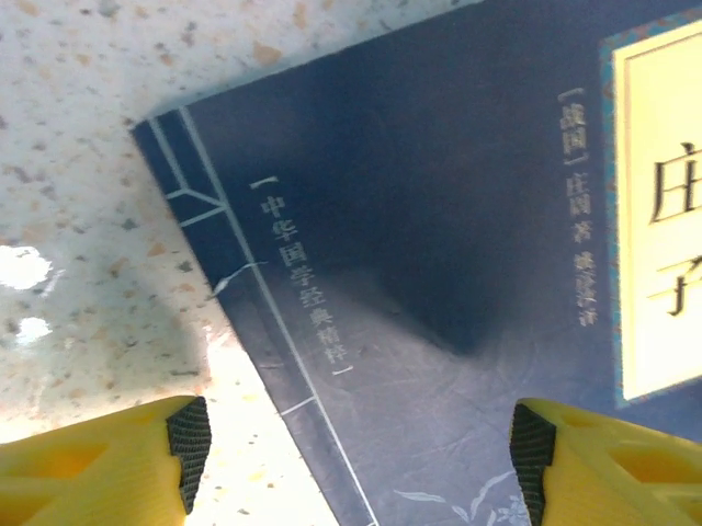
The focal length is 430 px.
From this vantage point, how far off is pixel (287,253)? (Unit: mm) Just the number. 92
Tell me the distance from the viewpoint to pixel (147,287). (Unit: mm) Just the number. 91
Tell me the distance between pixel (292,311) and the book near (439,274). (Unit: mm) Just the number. 34
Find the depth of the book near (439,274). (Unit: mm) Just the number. 98
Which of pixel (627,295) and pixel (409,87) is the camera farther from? pixel (627,295)
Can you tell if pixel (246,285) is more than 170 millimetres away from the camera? no
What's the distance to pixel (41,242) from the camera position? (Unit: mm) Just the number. 83
